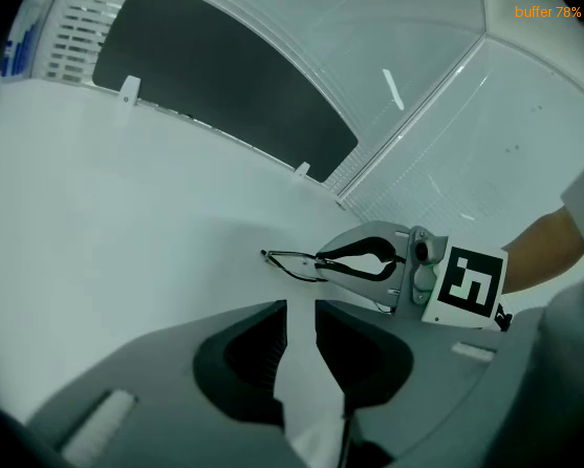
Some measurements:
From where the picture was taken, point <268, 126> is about 0.38 m away.
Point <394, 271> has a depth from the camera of 0.15 m.
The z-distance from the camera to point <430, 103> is 0.49 m.
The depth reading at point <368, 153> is 0.69 m.
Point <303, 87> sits 0.32 m from the camera.
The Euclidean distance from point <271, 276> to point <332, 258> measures 0.08 m.
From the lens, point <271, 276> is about 0.18 m away.
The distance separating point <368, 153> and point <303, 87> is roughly 0.52 m.
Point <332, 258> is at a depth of 0.19 m.
